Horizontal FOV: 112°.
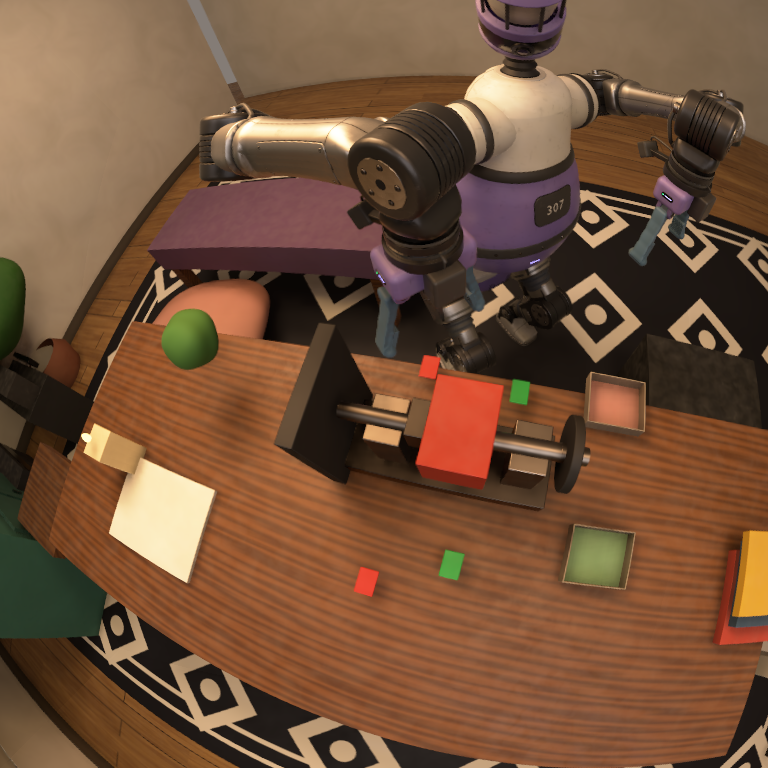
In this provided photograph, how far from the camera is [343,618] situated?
65.4 cm

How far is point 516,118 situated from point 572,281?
1.296 metres

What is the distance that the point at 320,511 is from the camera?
0.752 metres

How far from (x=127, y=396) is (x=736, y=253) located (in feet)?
9.909

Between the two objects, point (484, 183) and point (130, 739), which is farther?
point (130, 739)

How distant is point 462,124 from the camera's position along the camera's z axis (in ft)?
0.715

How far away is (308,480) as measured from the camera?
78.4cm

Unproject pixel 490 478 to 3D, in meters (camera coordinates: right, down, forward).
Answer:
(0.191, 0.170, 0.671)

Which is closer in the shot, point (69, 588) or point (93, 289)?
point (69, 588)

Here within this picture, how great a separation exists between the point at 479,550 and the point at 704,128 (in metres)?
0.735

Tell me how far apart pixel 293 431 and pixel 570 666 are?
0.657m

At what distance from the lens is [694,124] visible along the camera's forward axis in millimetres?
263

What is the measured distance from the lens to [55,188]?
179.3 centimetres

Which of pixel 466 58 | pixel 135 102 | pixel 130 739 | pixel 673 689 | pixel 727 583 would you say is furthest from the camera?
pixel 466 58

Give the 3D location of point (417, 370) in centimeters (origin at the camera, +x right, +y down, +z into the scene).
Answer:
(7.2, -2.9, 84.2)

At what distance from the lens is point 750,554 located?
45.9 cm

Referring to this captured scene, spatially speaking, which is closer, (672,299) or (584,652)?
(584,652)

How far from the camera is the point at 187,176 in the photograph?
2.846m

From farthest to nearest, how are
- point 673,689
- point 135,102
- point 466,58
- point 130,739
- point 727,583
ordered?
point 466,58 → point 135,102 → point 130,739 → point 727,583 → point 673,689

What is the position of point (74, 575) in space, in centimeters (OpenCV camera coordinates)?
(-142.3, 88.1, 124.7)

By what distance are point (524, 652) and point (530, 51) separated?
1049mm

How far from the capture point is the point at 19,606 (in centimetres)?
92.7

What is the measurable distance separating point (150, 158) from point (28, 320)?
167.4 cm
